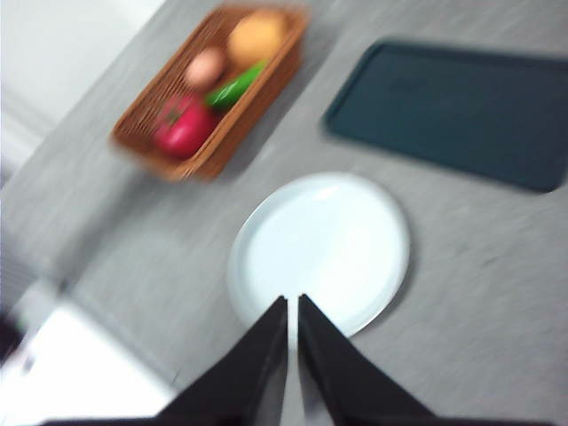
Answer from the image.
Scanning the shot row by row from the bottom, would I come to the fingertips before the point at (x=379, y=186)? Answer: yes
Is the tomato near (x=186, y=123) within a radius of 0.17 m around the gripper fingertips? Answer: no
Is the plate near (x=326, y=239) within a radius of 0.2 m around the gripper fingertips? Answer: no
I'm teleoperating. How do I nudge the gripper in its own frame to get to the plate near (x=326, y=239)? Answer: right 0.037 m; down 0.108 m; forward 0.281 m
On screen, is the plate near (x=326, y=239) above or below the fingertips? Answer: above
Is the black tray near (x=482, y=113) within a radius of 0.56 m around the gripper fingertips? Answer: yes
